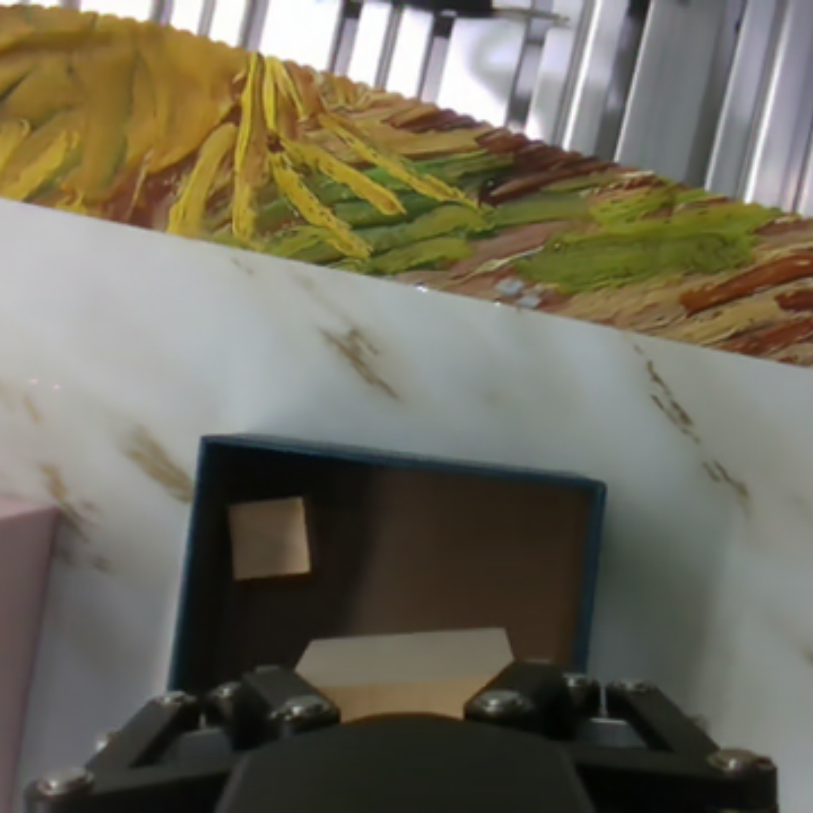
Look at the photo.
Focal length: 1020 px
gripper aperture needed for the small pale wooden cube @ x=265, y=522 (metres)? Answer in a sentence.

Edge to edge, the small pale wooden cube @ x=265, y=522 spans 0.03 m.

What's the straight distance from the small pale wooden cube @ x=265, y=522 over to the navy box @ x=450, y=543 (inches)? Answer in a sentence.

The direct distance between the small pale wooden cube @ x=265, y=522 and the navy box @ x=450, y=543 works out to 3 in.

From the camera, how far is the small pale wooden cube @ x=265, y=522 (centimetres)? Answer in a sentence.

Measured from the camera, the small pale wooden cube @ x=265, y=522 is 40 cm away.

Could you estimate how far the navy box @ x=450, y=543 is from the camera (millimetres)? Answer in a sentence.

From the viewpoint of this photo, the navy box @ x=450, y=543 is 429 mm away.

